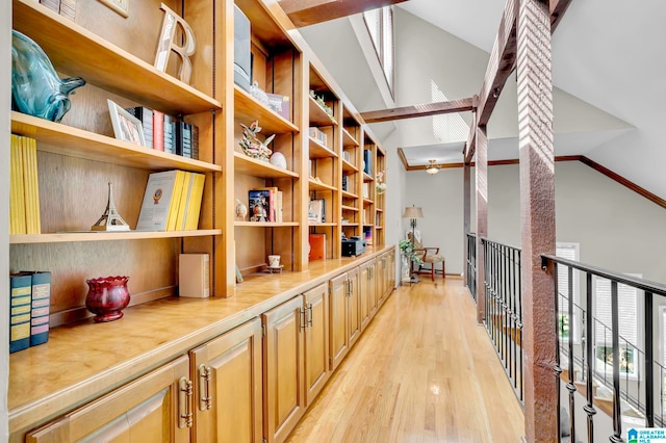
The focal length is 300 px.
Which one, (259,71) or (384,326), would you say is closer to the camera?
(259,71)

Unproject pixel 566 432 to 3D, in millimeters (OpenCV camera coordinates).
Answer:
(2108, 1901, 2732)

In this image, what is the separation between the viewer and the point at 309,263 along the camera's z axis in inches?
102

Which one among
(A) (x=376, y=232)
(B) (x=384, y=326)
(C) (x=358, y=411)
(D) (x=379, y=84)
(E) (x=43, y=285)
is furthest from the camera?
(A) (x=376, y=232)

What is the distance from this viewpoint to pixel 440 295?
4801mm

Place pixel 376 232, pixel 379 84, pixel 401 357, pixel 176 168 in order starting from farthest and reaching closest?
pixel 376 232
pixel 379 84
pixel 401 357
pixel 176 168

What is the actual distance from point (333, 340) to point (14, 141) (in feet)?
6.16

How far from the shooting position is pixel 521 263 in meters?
1.71

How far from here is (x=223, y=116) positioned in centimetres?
141

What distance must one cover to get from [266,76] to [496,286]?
258 centimetres

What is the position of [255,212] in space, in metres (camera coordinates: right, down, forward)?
(-0.49, -0.06, 1.93)

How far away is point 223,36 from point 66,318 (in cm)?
131

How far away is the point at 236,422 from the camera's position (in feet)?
3.64

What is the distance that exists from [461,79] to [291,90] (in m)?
4.07

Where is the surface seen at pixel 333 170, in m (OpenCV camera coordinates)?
(0.01, -0.50, 2.95)

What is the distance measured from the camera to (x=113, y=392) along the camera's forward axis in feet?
2.33

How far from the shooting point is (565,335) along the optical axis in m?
5.57

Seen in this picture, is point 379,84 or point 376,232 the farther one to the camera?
point 376,232

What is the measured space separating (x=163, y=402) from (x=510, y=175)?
22.9 ft

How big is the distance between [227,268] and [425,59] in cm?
543

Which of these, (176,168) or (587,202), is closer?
(176,168)

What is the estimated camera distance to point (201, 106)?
139 centimetres

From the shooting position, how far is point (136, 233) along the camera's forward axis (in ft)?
3.42
